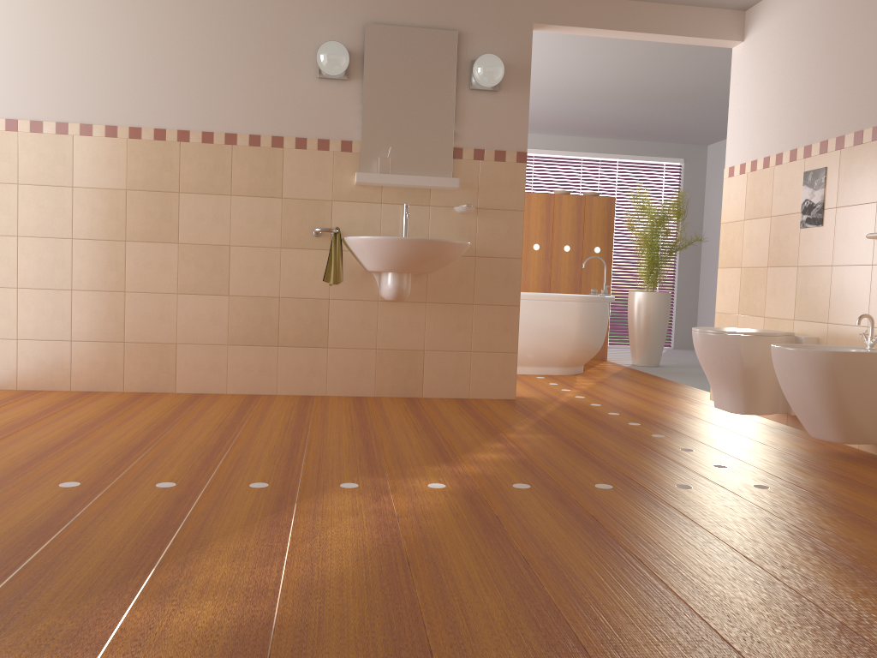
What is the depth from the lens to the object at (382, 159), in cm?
407.1
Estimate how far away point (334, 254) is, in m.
3.934
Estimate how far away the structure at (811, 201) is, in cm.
367.2
